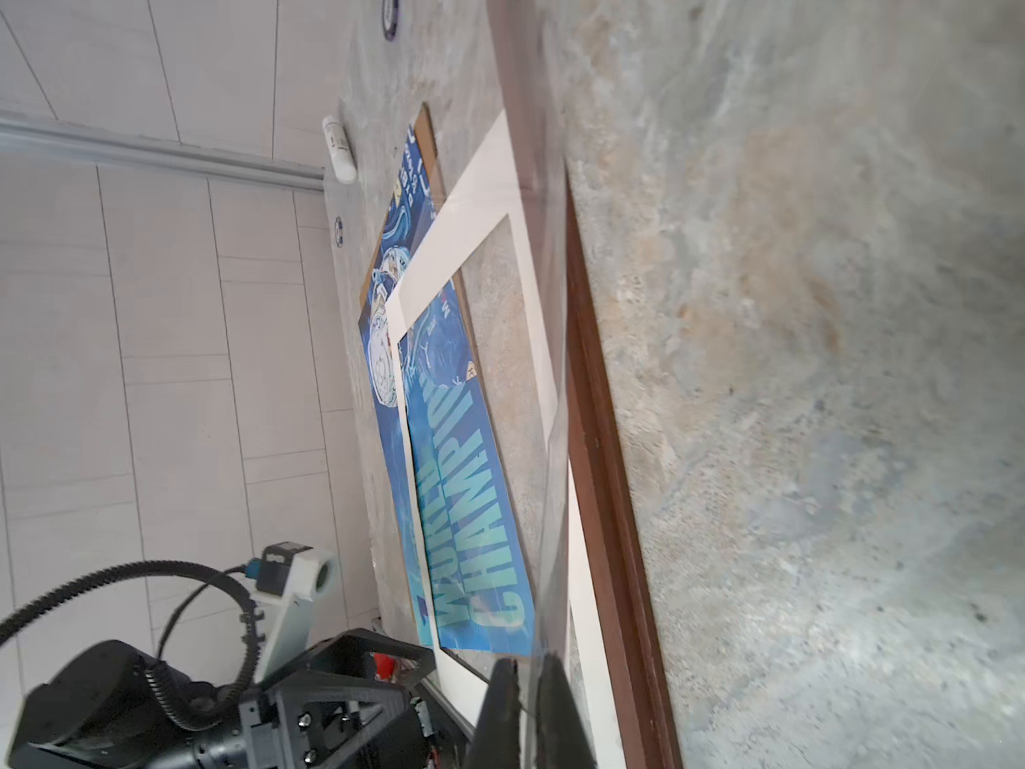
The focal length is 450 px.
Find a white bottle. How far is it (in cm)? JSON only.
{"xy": [335, 137], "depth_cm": 56.0}
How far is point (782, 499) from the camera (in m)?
0.148
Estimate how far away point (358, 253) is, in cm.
60.8
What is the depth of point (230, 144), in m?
0.697
